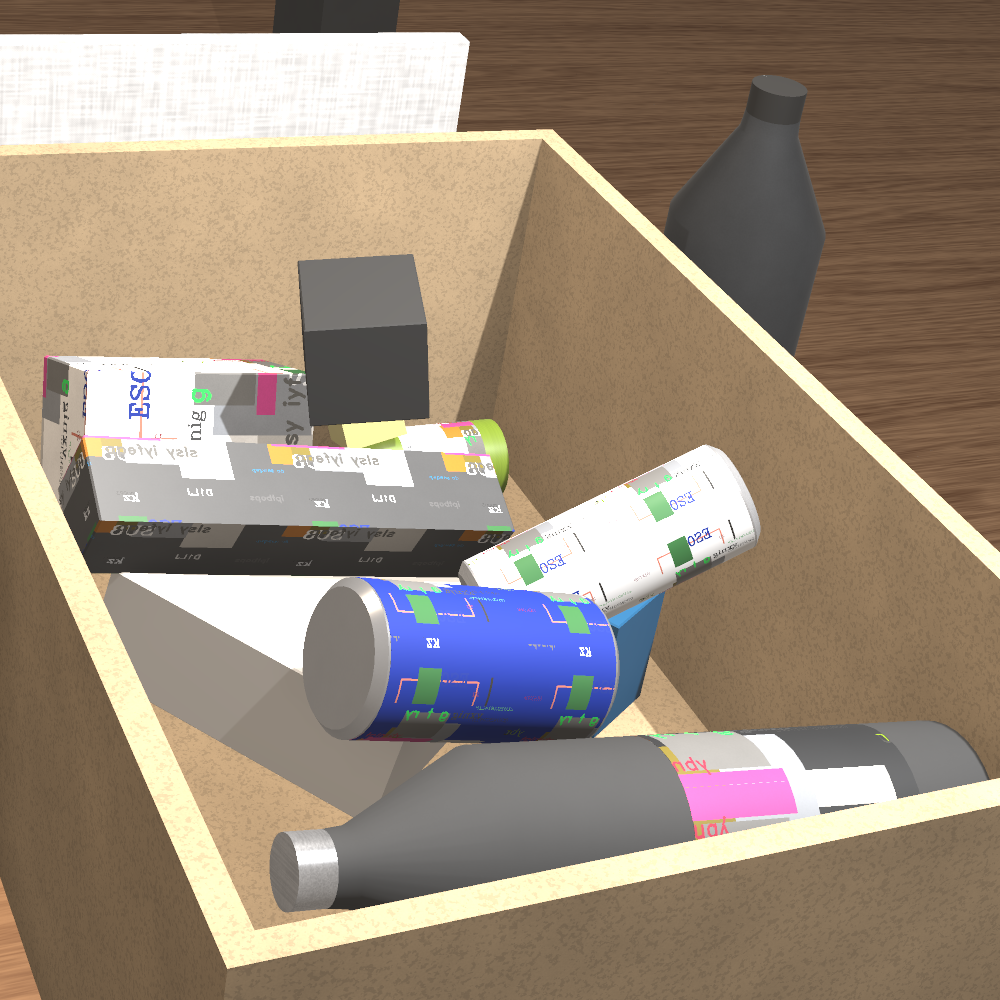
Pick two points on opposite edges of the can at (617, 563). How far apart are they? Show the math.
Actual size ≈ 5.2 cm
Endpoints: (587, 501), (637, 604)
Size in the image = √((637 − 587)² + (604 − 501)²) = 114 px
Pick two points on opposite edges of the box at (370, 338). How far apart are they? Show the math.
Actual size ≈ 6.0 cm
Endpoints: (303, 343), (426, 335)
Size in the image = √((426 − 303)² + (343 − 335)²) = 123 px
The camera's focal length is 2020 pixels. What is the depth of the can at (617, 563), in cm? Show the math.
Distance = focal length × actual size ÷ size in the image = 2020 × 5.2 ÷ 114 = 92.1 cm
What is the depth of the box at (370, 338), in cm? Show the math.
Distance = focal length × actual size ÷ size in the image = 2020 × 6.0 ÷ 123 = 98.5 cm
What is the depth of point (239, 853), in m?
0.965
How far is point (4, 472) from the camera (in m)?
0.828
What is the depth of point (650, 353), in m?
1.116
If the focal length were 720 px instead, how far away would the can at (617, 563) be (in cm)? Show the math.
Distance = focal length × actual size ÷ size in the image = 720 × 5.2 ÷ 114 = 32.8 cm
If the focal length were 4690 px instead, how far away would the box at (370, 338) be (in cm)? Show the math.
Distance = focal length × actual size ÷ size in the image = 4690 × 6.0 ÷ 123 = 228.8 cm
